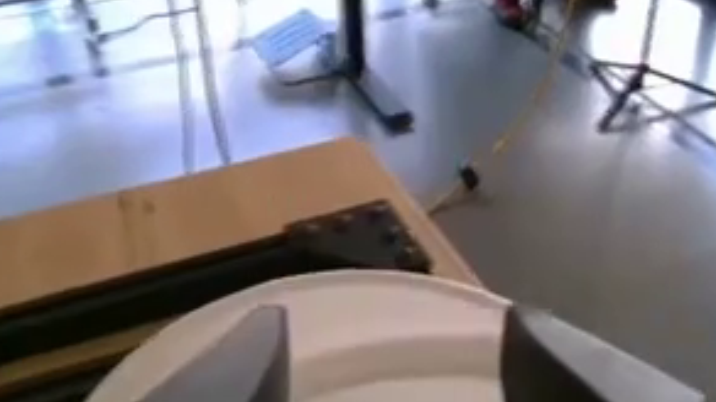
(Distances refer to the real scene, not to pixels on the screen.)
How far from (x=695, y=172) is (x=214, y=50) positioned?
5.270 feet

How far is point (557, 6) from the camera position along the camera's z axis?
115.01 inches

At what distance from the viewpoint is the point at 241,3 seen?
3.064 meters

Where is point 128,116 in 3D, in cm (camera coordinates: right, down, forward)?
(-70.6, -25.9, 241.9)

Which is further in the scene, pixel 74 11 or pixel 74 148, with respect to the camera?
pixel 74 11

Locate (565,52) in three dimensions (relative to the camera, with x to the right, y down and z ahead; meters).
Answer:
(0.681, -0.489, 2.649)

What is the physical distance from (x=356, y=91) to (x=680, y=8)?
127.1 cm

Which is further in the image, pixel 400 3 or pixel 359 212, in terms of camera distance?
pixel 400 3

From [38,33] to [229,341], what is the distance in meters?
3.214

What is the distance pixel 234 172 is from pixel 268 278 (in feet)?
0.380

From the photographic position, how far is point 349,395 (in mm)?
271

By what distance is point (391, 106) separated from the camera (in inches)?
91.62

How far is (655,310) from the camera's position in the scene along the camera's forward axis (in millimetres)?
1651

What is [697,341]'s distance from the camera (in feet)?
5.168

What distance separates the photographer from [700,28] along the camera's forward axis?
9.044 ft

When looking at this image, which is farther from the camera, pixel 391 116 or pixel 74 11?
pixel 74 11

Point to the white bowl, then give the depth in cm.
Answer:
[342, 361], 26.4 cm

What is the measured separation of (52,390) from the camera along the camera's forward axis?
0.358m
